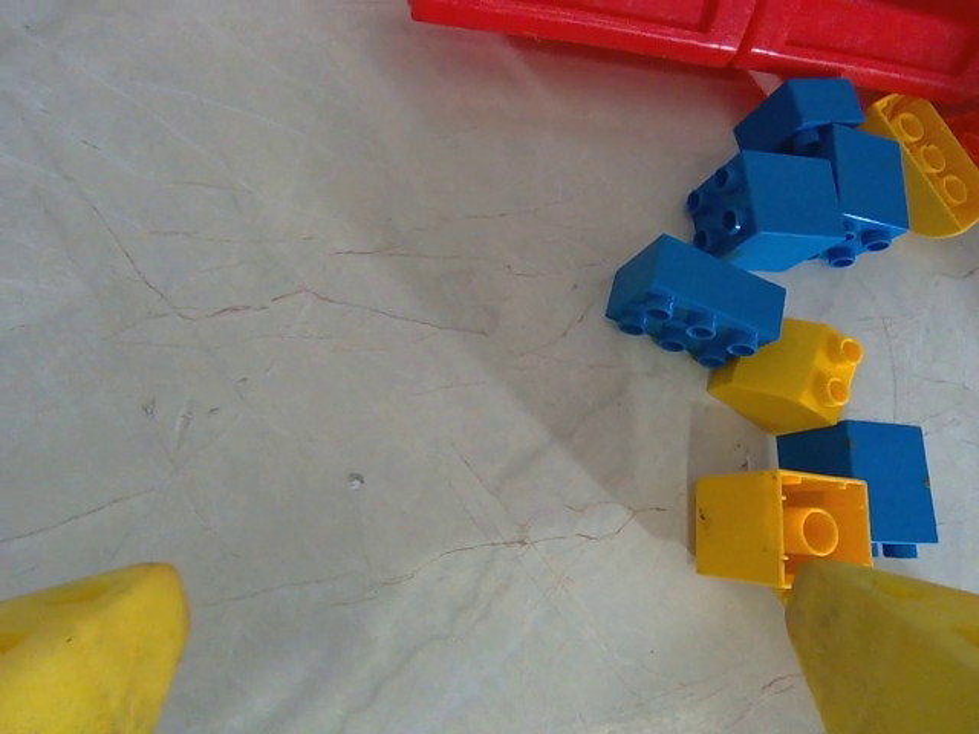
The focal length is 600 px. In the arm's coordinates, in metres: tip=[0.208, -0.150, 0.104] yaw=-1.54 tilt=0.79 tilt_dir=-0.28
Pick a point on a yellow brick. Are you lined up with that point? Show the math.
Yellow brick: at (777, 528)
Where the gripper would land, going straight down: (393, 575)
Error right in the image ≈ 0.097 m
Error up in the image ≈ 0.012 m
Image right, in the arm's axes = (cos(yaw), sin(yaw)) = (cos(-1.54), sin(-1.54)) = (0.031, -1.000)
Image up, in the arm's axes = (-sin(yaw), cos(yaw)) = (1.000, 0.031)
Move = error right × image right + error up × image up = 0.097 × (0.031, -1.000) + 0.012 × (1.000, 0.031) = (0.015, -0.097) m
Target = tip + move = (0.208, -0.150) + (0.015, -0.097) = (0.223, -0.247) m
Distance to move = √(0.015² + (-0.097)²) = 0.098 m
Lined up (within 0.02 m)? 0.098 ≥ 0.02, so no
